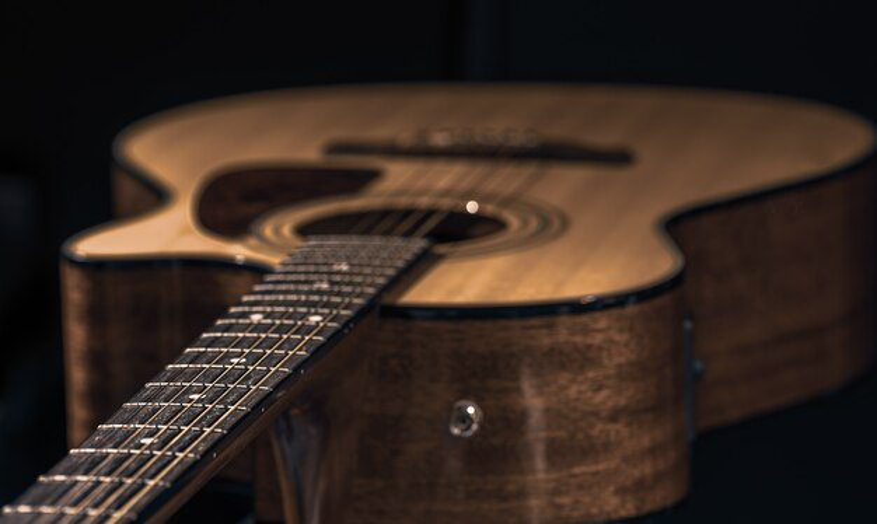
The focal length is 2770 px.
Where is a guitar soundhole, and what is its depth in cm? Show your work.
Location: (408, 224)
Edge pixels: (299, 226), (505, 226)
Apparent size = 505 - 299 = 206 px
True size ~ 9.7 cm
Depth = focal length * true size / apparent size = 2770 * 9.7 / 206 = 130.4 cm
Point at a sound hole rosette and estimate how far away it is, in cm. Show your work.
Location: (500, 210)
Edge pixels: (254, 222), (565, 222)
Apparent size = 565 - 254 = 311 px
True size ~ 14.5 cm
Depth = focal length * true size / apparent size = 2770 * 14.5 / 311 = 129.1 cm
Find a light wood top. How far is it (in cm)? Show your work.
Location: (583, 192)
Edge pixels: (67, 248), (869, 153)
Apparent size = sqrt((869 - 67)**2 + (248 - 153)**2) = 808 px
True size ~ 41.5 cm
Depth = focal length * true size / apparent size = 2770 * 41.5 / 808 = 142.3 cm
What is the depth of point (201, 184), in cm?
136.8
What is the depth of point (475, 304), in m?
1.138
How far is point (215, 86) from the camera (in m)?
1.789
